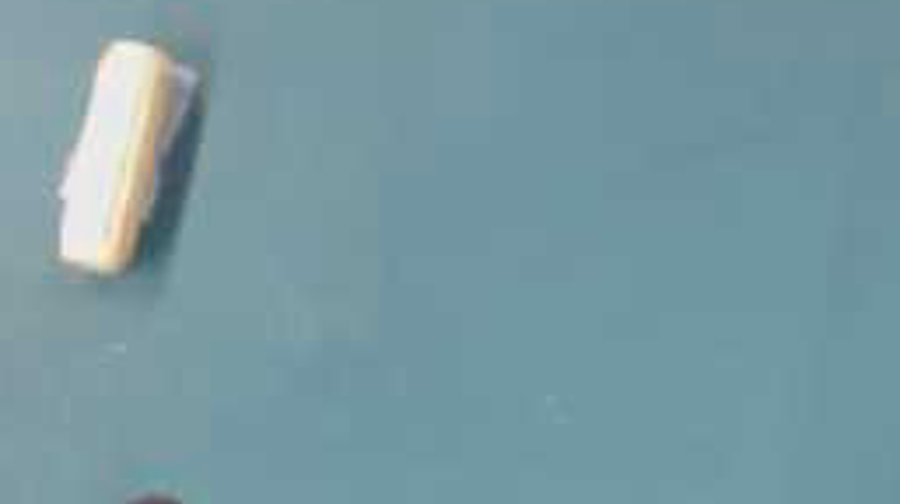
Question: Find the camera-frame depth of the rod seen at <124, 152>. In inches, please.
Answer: About 9.3 inches from the camera.

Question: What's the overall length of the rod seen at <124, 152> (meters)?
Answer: 0.025 meters.

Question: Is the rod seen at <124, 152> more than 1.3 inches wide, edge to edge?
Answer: No.

